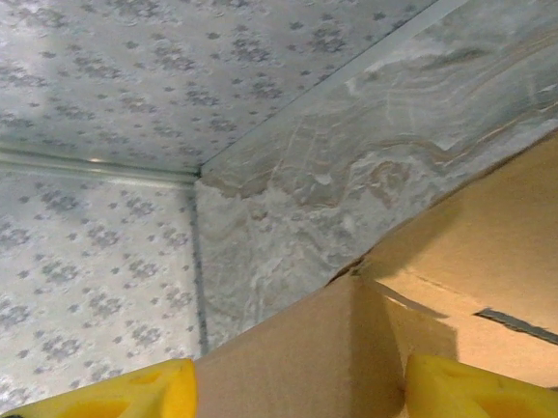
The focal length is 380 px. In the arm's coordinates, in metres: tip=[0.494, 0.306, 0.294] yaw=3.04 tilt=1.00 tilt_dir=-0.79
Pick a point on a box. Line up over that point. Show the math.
Box: at (305, 376)
Going straight down, the gripper lands at: (320, 370)
Error right in the image ≈ -0.007 m
Error up in the image ≈ -0.003 m
Image right, in the arm's axes = (cos(yaw), sin(yaw)) = (cos(3.04), sin(3.04)) = (-0.995, 0.101)
Image up, in the arm's axes = (-sin(yaw), cos(yaw)) = (-0.101, -0.995)
Move = error right · image right + error up · image up = -0.007 · (-0.995, 0.101) + (-0.003) · (-0.101, -0.995) = (0.007, 0.002) m
New position = tip + move = (0.494, 0.306) + (0.007, 0.002) = (0.501, 0.308) m
Length of the move = √(0.007² + 0.002²) = 0.007 m
Lined up already (within 0.02 m)? 0.007 < 0.02, so yes
